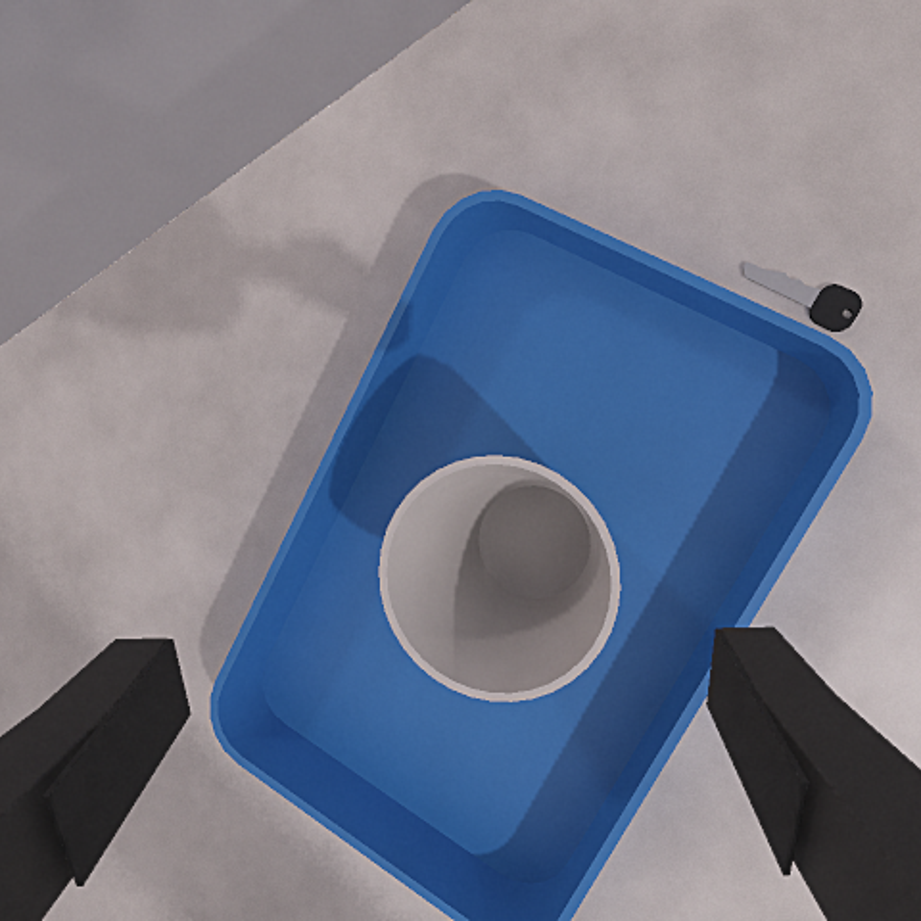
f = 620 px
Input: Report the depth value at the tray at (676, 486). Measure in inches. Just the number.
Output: 11.4
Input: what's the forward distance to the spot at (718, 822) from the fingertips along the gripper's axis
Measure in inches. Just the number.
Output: 4.9
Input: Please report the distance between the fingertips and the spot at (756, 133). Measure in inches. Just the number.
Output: 11.1
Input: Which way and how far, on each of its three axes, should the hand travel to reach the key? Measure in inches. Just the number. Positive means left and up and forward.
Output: [-5.9, +1.8, +7.5]
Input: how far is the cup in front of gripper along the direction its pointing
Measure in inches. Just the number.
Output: 6.9
